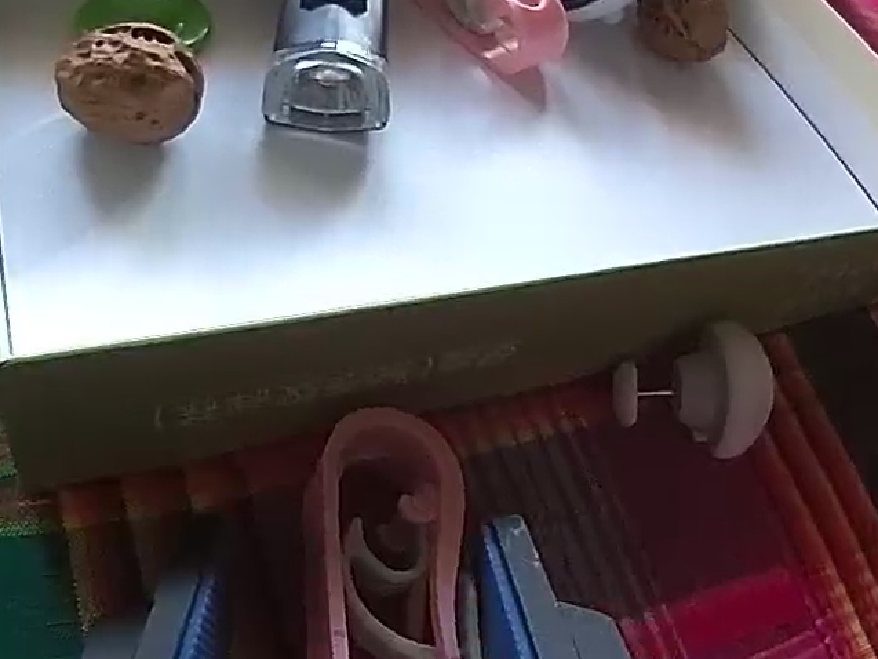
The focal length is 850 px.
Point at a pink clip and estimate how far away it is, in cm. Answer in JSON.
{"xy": [386, 497], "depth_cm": 12.7}
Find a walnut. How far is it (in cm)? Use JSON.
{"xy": [126, 80], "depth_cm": 15.4}
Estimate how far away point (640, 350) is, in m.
0.155
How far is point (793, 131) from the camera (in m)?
0.234
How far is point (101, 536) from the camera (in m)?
0.127
